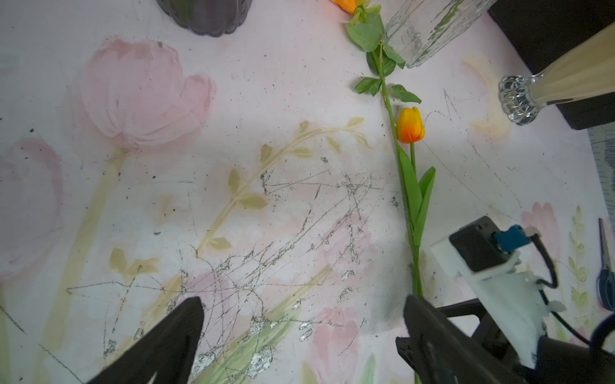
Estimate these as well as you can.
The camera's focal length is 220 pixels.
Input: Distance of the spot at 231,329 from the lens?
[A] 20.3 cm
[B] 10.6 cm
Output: A
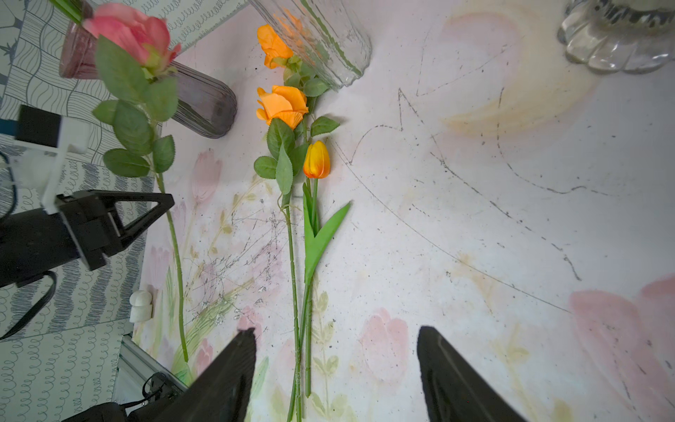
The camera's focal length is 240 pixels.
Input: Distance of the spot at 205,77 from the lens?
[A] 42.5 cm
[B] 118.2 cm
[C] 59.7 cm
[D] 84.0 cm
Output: A
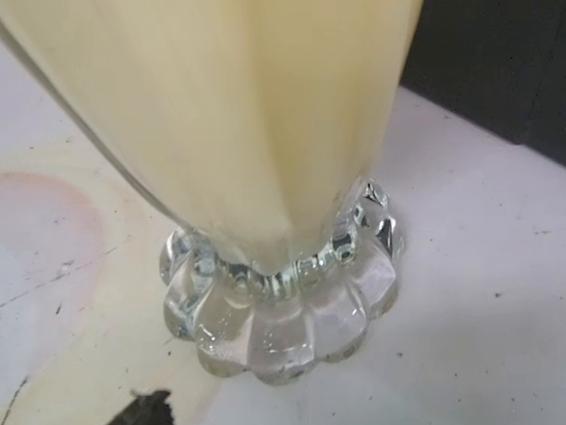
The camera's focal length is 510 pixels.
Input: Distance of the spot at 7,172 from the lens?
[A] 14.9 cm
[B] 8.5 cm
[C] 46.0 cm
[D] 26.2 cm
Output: D
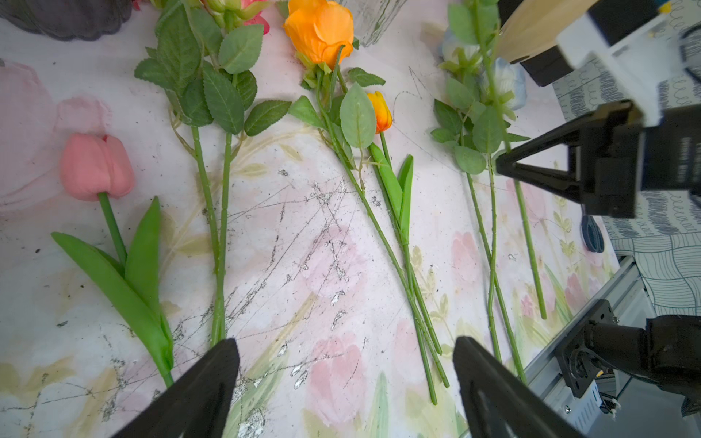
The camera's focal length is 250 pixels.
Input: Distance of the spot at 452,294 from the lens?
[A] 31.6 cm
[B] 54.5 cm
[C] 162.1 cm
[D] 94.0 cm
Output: A
